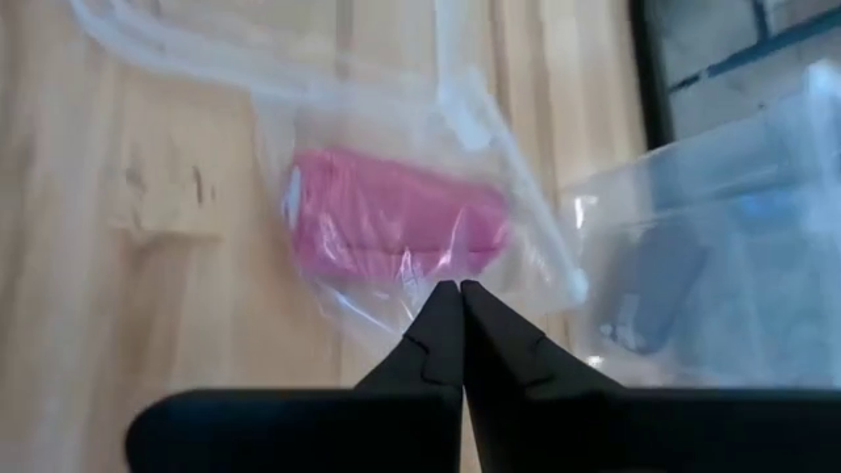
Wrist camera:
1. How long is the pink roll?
about 10.6 cm
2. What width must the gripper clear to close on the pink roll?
about 5.5 cm
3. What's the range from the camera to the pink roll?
about 18.6 cm
